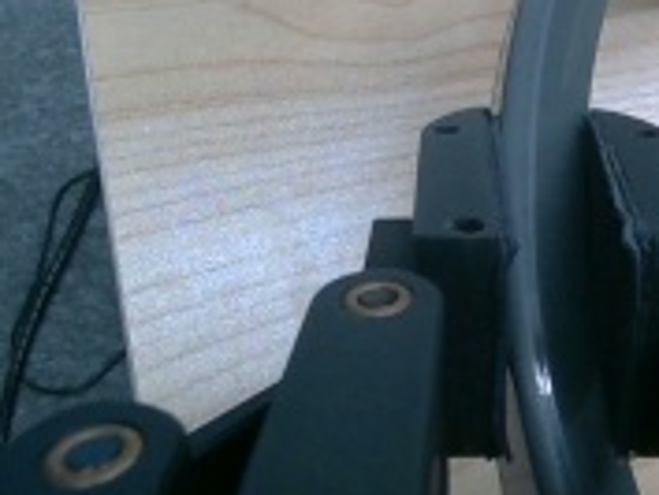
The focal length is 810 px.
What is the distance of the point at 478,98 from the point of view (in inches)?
7.06

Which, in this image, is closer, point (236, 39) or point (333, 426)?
point (333, 426)

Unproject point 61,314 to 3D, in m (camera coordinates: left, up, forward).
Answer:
(0.233, -0.059, 0.789)

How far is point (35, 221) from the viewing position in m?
0.809

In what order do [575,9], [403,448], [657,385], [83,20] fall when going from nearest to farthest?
[403,448]
[657,385]
[575,9]
[83,20]

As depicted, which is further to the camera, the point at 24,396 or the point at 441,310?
the point at 24,396

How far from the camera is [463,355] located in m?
0.084

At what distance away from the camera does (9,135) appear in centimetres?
82.7

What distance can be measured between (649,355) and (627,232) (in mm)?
13

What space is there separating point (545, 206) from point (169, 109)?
99mm

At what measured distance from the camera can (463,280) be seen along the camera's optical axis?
82mm

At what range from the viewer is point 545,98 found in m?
0.099

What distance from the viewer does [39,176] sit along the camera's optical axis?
2.688 feet

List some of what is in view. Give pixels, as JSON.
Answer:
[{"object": "band", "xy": [549, 132]}]

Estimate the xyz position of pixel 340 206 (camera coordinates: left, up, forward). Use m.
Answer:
(-0.003, 0.009, 0.170)

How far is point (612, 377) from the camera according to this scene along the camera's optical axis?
85 millimetres

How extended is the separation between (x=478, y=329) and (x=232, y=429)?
0.085 feet

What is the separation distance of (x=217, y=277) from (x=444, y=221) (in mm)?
88
